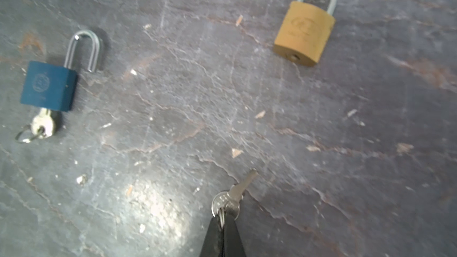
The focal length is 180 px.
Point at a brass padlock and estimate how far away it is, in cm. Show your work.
Position in the image: (308, 23)
Edge pixels: (287, 11), (331, 31)
Size in the image = √((331 − 287)² + (31 − 11)²) = 48 px
True size ≈ 2.5 cm
Depth = focal length × true size / size in the image = 180 × 2.5 / 48 = 9.4 cm
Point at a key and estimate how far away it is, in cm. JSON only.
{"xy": [228, 199], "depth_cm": 10.1}
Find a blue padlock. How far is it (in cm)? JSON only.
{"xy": [50, 81], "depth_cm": 10.4}
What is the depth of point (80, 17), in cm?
11.6
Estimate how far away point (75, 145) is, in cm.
11.1
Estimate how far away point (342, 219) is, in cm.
9.6
